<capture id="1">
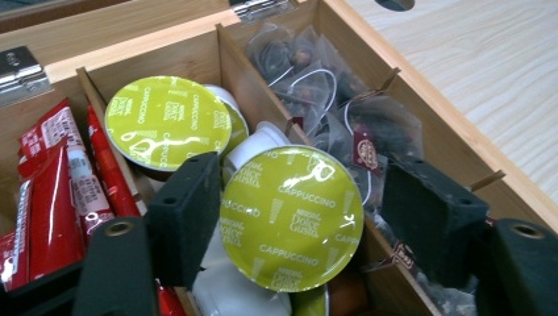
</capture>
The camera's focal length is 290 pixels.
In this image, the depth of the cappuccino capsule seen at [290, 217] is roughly 102 mm.
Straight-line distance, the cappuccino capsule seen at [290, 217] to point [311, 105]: 69 mm.
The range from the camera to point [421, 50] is 275 mm.
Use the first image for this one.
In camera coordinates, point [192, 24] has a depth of 153 mm.
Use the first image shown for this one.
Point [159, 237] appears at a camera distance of 67 mm.
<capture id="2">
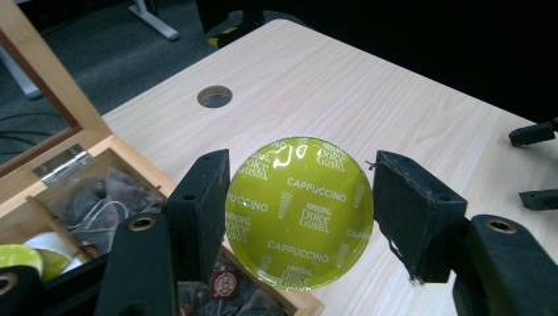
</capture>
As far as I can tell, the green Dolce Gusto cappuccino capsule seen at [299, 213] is 85 mm from the camera.
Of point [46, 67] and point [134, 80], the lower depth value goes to point [46, 67].
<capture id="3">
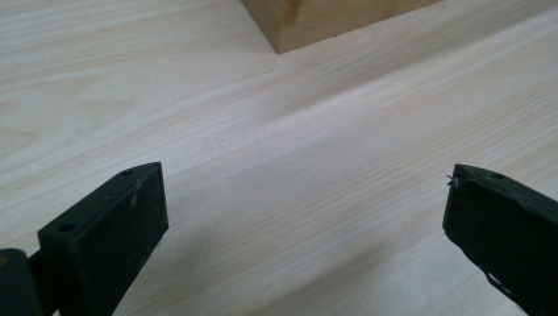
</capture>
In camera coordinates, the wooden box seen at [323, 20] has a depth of 146 mm.
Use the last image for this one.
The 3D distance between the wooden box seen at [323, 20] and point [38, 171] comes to 147 mm.
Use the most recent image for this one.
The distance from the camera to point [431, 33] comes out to 171 mm.
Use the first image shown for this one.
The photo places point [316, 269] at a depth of 103 mm.
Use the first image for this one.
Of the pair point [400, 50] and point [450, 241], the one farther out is point [400, 50].
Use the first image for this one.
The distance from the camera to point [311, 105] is 150 mm.
